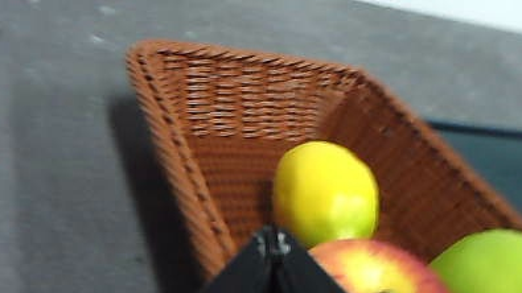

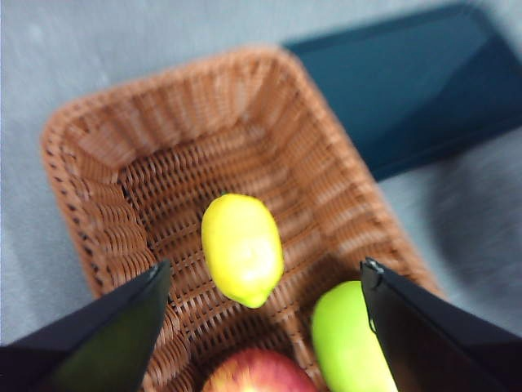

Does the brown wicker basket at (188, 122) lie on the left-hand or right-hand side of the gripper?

left

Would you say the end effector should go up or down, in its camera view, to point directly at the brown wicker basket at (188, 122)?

up

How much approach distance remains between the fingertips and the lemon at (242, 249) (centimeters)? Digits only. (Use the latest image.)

9.7

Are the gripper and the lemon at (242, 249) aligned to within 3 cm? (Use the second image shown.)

no

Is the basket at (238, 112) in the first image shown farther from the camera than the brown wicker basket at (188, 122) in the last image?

yes

